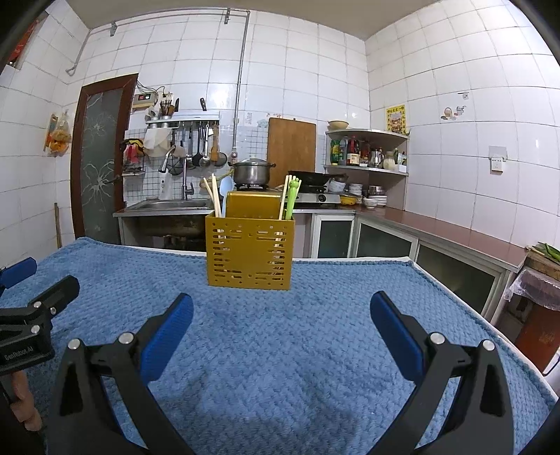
At what distance from the camera does the green utensil at (292, 198) appear in meters? Use a full sentence. Answer: The green utensil at (292, 198) is at a depth of 0.404 meters.
Give the range difference of the spot at (417, 251) relative to the pale spoon at (226, 189). (in meters) Use a full sentence. Answer: The extra depth of the spot at (417, 251) over the pale spoon at (226, 189) is 0.469 meters.
Report the depth value at the blue towel at (280, 350). (in meters) Use a full sentence. Answer: Relative to the camera, the blue towel at (280, 350) sits at a depth of 0.235 meters.
The spot at (379, 91) closer than 3 meters to the lens? Reply YES or NO. Answer: YES.
the depth at the spot at (424, 184) in meters? Use a full sentence. Answer: From the lens, the spot at (424, 184) is about 1.380 meters away.
Who's farther from the camera here, the spot at (339, 255) or the spot at (358, 402)? Use a full sentence. Answer: Comparing how far the spot at (339, 255) and the spot at (358, 402) are from the camera, the farther is the spot at (339, 255).
